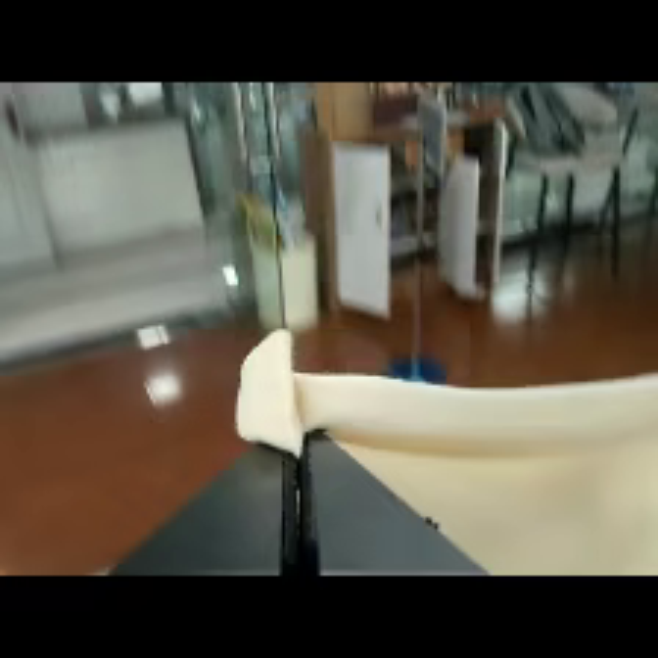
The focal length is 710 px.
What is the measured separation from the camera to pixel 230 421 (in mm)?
2324

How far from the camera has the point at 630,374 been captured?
2.49 metres

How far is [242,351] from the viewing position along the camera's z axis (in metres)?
2.78

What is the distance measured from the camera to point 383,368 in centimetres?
260.7
